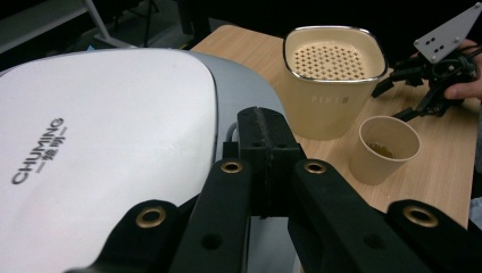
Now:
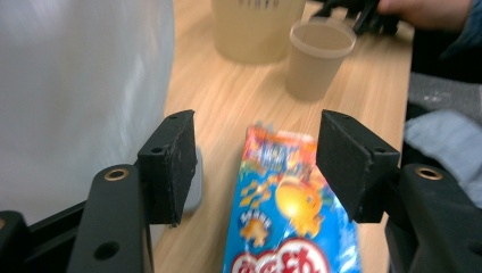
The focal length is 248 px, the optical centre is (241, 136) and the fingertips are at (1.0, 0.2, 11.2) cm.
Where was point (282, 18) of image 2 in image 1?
[347, 110]
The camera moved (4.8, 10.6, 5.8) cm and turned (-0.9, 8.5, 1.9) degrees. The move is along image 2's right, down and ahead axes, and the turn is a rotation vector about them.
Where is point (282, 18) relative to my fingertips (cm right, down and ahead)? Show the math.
Match in image 1: (347, 110)
Lens distortion: small
Corrected for the turn = (347, 110) rotated by (0.9, -8.5, -1.9) degrees = (305, 105)
Shift in y = 105 - 18 = 87 px
Pixels from centre = 105 - 136 = -31 px
Depth = (focal length × move down - pixels from centre × move ahead) / shift = (248 × 10.6 - (-31) × 5.8) / 87 = (2628.8 - (-179.8)) / 87 = 2808.6 / 87 = 32.3 cm
Right of the camera = (x - centre x) × depth / focal length = (282 - 241) × 32.3 / 248 = 5.3 cm
Down from the camera = (y - centre y) × depth / focal length = (18 - 136) × 32.3 / 248 = -15.4 cm
Offset = (right, down, depth) - fingertips = (5.3, -15.4, 32.3) - (1.0, 0.2, 11.2) = (4.3, -15.6, 21.1) cm
Would the fingertips close on that exact spot? no
